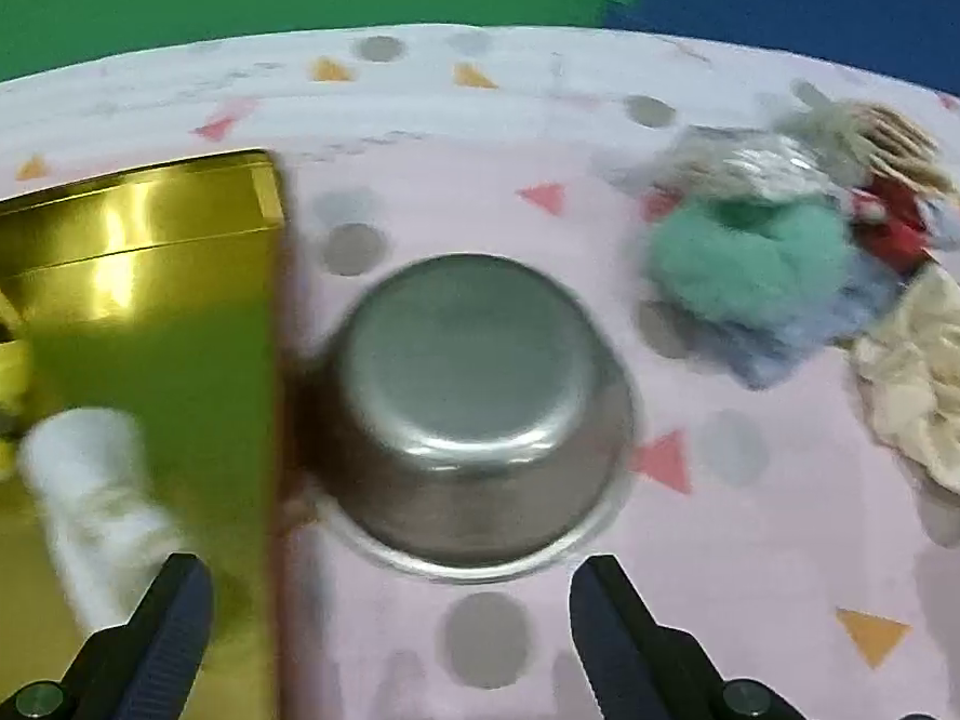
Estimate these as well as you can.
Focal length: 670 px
[request] Range to the steel bowl?
[A] 4.0 inches [B] 7.9 inches
[reply] B
[request] How wide is the steel bowl where the fingers would close on it?
[A] 2.8 inches [B] 4.2 inches [C] 6.2 inches
[reply] B
